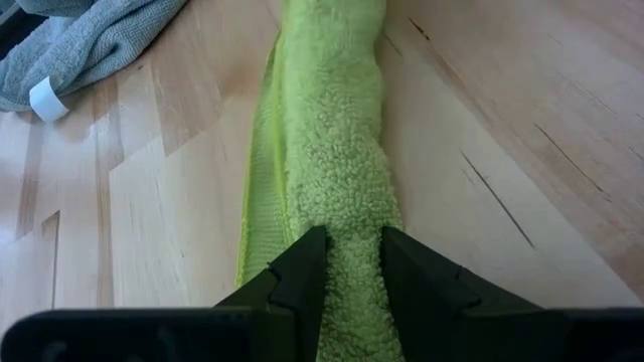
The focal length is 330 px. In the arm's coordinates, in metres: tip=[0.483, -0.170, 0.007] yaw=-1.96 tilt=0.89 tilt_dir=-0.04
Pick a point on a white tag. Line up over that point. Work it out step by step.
White tag: pixel (47, 106)
Spot straight below the gripper: (355, 240)
Gap right in the image ≈ -0.182 m
Gap up in the image ≈ 0.098 m
Image right, in the arm's axes = (cos(yaw), sin(yaw)) = (cos(-1.96), sin(-1.96)) = (-0.379, -0.925)
Image up, in the arm's axes = (-sin(yaw), cos(yaw)) = (0.925, -0.379)
Move = gap right * image right + gap up * image up = -0.182 * (-0.379, -0.925) + 0.098 * (0.925, -0.379) = (0.160, 0.131) m
Target = tip + move = (0.483, -0.170) + (0.160, 0.131) = (0.643, -0.039) m
Distance to move = sqrt(0.160^2 + 0.131^2) = 0.207 m
Lined up to begin with (within 0.02 m)? 0.207 >= 0.02, so no
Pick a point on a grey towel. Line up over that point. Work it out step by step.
Grey towel: pixel (95, 35)
Spot straight below the gripper: (355, 240)
Gap right in the image ≈ -0.141 m
Gap up in the image ≈ 0.130 m
Image right, in the arm's axes = (cos(yaw), sin(yaw)) = (cos(-1.96), sin(-1.96)) = (-0.379, -0.925)
Image up, in the arm's axes = (-sin(yaw), cos(yaw)) = (0.925, -0.379)
Move = gap right * image right + gap up * image up = -0.141 * (-0.379, -0.925) + 0.130 * (0.925, -0.379) = (0.174, 0.081) m
Target = tip + move = (0.483, -0.170) + (0.174, 0.081) = (0.657, -0.089) m
Distance to move = sqrt(0.174^2 + 0.081^2) = 0.192 m
Lined up to begin with (within 0.02 m)? 0.192 >= 0.02, so no
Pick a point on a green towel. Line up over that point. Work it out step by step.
Green towel: pixel (318, 184)
Spot straight below the gripper: (355, 240)
Gap right in the image ≈ -0.005 m
Gap up in the image ≈ 0.013 m
Image right, in the arm's axes = (cos(yaw), sin(yaw)) = (cos(-1.96), sin(-1.96)) = (-0.379, -0.925)
Image up, in the arm's axes = (-sin(yaw), cos(yaw)) = (0.925, -0.379)
Move = gap right * image right + gap up * image up = -0.005 * (-0.379, -0.925) + 0.013 * (0.925, -0.379) = (0.014, 0.000) m
Target = tip + move = (0.483, -0.170) + (0.014, 0.000) = (0.497, -0.170) m
Distance to move = sqrt(0.014^2 + 0.000^2) = 0.014 m
Lined up to begin with (within 0.02 m)? 0.014 < 0.02, so yes
